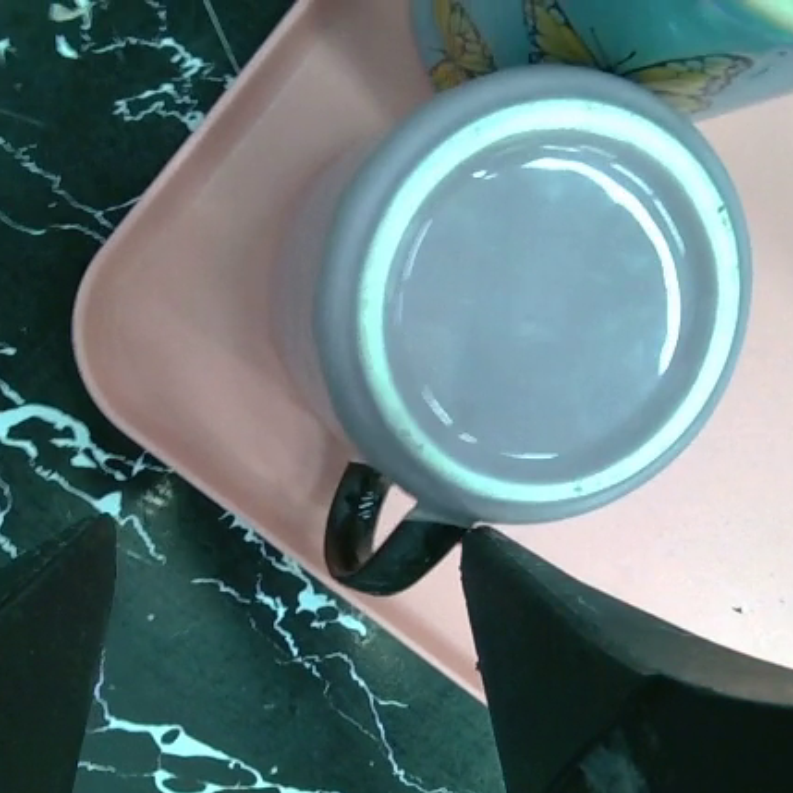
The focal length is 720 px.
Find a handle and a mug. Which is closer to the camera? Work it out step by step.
Handle: pixel (379, 572), depth ~ 17.0 cm
Mug: pixel (514, 287), depth ~ 12.5 cm
Depths: 12.5 < 17.0
Closer to the camera: mug
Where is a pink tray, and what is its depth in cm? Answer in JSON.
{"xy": [753, 546], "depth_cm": 24.0}
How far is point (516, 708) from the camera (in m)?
0.116
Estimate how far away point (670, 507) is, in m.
0.233
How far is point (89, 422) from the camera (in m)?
0.210
